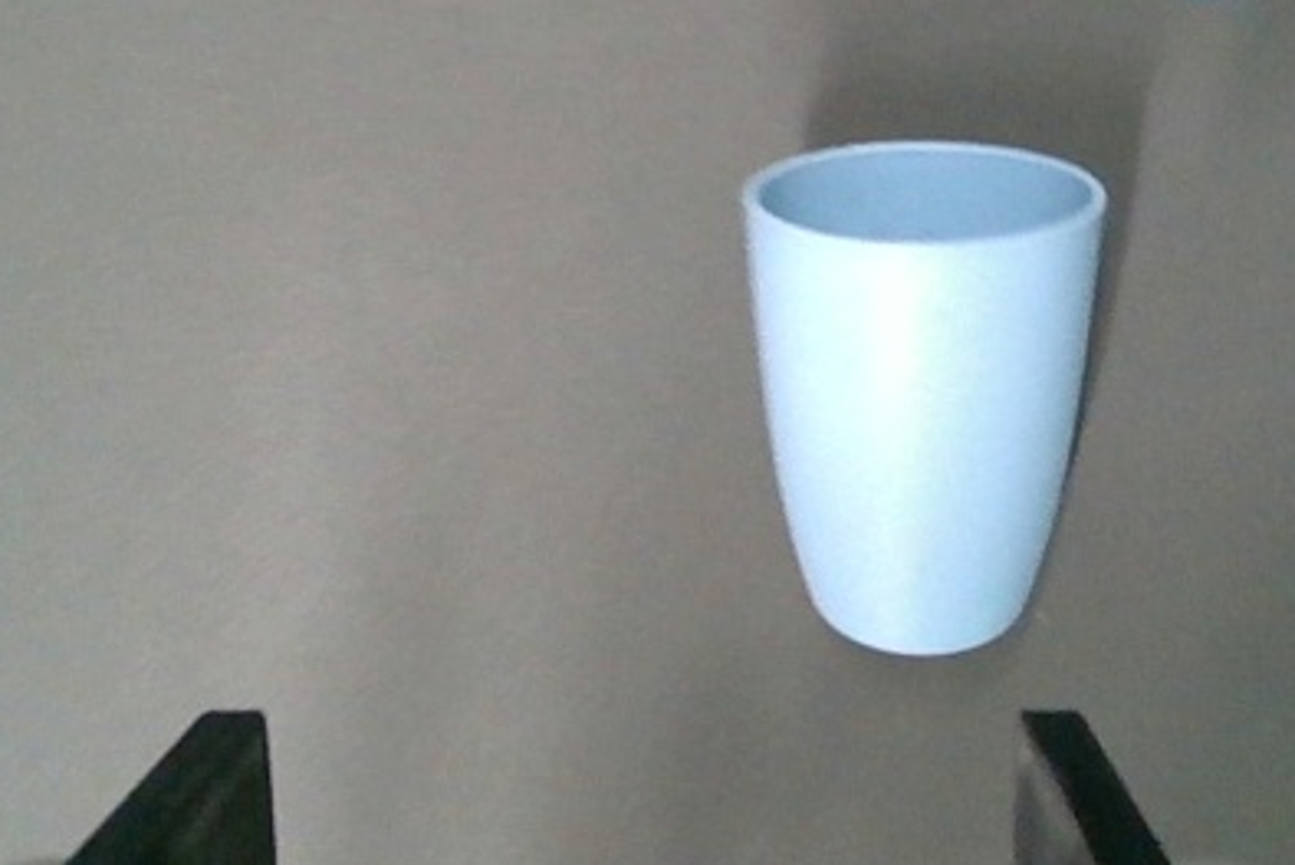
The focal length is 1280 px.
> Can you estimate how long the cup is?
13.0 centimeters
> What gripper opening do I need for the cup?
7.5 centimeters
